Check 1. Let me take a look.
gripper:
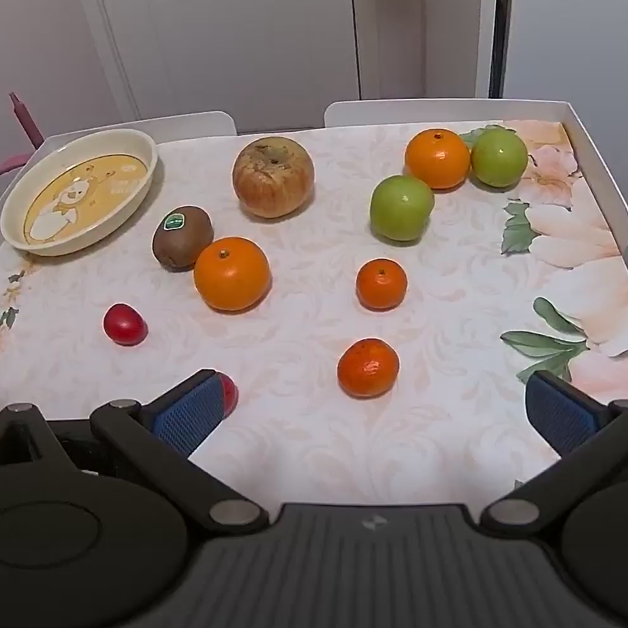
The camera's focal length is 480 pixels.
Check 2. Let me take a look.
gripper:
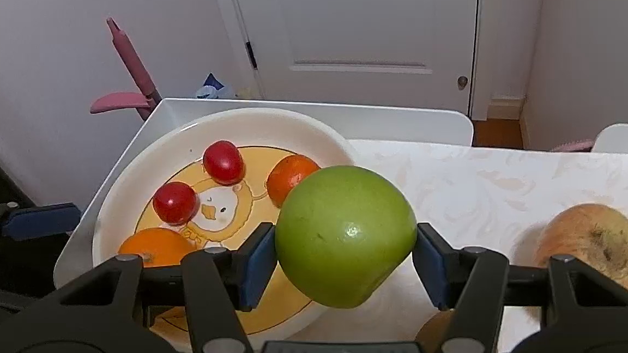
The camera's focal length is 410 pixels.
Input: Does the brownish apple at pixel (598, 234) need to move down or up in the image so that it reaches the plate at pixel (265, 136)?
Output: up
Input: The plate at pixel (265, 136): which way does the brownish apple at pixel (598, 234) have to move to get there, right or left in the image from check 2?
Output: left
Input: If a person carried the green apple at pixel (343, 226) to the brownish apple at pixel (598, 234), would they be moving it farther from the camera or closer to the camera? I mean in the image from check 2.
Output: farther
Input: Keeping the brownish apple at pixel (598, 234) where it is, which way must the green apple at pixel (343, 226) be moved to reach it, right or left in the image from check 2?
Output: right
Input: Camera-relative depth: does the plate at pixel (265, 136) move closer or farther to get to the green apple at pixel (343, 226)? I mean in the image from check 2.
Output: closer
